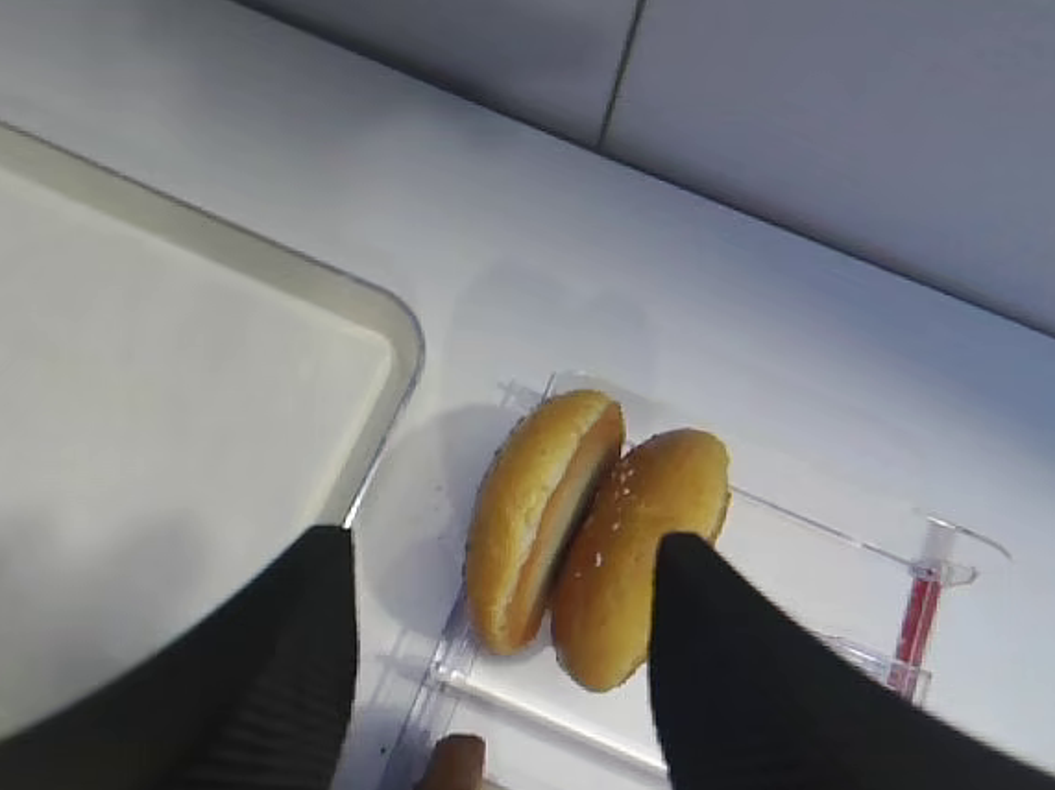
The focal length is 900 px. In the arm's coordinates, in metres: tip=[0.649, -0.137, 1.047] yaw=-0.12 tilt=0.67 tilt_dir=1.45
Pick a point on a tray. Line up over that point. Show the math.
Tray: pixel (398, 336)
Where the gripper would land: (507, 626)
Offset right in the picture ~ -0.048 m
Offset up in the picture ~ 0.122 m
Picture right, in the arm's axes = (cos(yaw), sin(yaw)) = (cos(-0.12), sin(-0.12)) = (0.993, -0.120)
Picture up, in the arm's axes = (-sin(yaw), cos(yaw)) = (0.120, 0.993)
Move = offset right * picture right + offset up * picture up = -0.048 * (0.993, -0.120) + 0.122 * (0.120, 0.993) = (-0.033, 0.127) m
Target = tip + move = (0.649, -0.137) + (-0.033, 0.127) = (0.616, -0.010) m
Distance to move = sqrt((-0.033)**2 + 0.127**2) = 0.131 m
Already lined up (within 0.02 m)? 0.131 >= 0.02, so no
